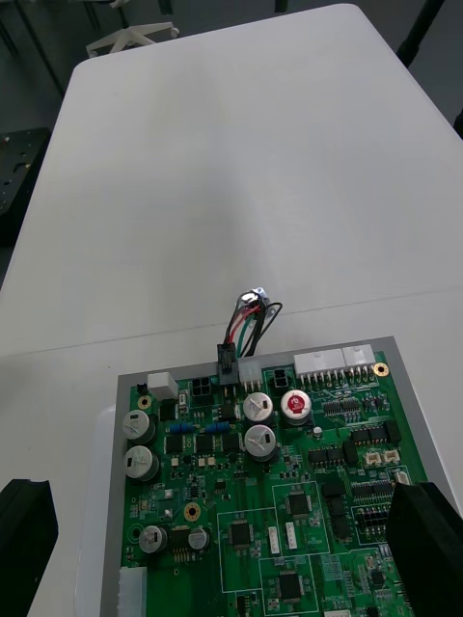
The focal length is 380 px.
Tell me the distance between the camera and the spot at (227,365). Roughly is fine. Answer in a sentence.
From the viewpoint of this photo, the spot at (227,365) is 0.25 m away.
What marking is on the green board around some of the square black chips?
Thin white lines are printed on the board, outlining areas around the chips.
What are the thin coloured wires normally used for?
Carrying electrical power or signals
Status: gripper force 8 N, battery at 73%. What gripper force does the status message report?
The reported gripper force is 8 N.
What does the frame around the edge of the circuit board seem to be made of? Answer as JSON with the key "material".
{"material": "metal"}
